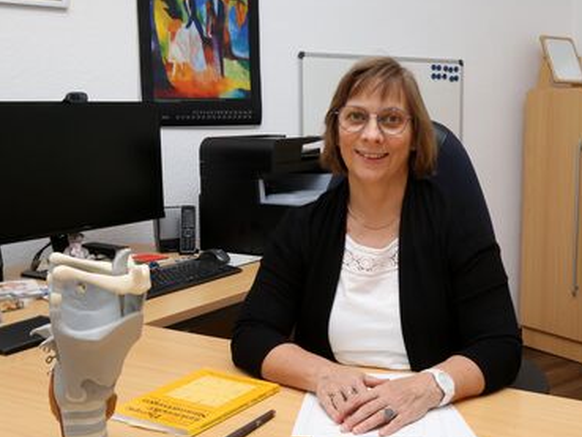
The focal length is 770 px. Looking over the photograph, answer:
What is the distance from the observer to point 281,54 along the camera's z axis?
10.6ft

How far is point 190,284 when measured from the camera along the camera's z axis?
2234 mm

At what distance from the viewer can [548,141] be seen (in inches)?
155

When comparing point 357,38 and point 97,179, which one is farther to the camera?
point 357,38

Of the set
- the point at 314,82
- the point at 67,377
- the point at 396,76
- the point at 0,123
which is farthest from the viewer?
the point at 314,82

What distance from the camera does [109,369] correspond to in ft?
3.42

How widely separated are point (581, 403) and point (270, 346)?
0.58 m

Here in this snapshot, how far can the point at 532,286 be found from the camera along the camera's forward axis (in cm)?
411

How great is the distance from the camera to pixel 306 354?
1.49 metres

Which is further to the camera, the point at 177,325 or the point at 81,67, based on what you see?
the point at 81,67

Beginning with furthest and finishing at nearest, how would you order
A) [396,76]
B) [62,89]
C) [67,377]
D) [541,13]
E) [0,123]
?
[541,13] → [62,89] → [0,123] → [396,76] → [67,377]

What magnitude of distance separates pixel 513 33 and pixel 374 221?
2.80 metres

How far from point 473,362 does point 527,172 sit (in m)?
2.87

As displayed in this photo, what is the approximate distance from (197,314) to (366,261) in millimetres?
567

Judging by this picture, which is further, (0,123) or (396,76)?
(0,123)

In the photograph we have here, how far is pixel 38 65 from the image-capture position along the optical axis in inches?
100

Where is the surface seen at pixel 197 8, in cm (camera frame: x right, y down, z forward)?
(-35, -80, 294)

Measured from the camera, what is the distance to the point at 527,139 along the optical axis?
13.4ft

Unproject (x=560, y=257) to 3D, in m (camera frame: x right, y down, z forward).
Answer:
(1.38, 0.20, 3.92)

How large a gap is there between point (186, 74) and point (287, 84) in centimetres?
51

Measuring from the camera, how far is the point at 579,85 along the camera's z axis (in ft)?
13.4

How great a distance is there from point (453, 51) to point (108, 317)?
10.6ft

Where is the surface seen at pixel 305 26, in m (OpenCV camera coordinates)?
(0.06, -0.82, 3.29)
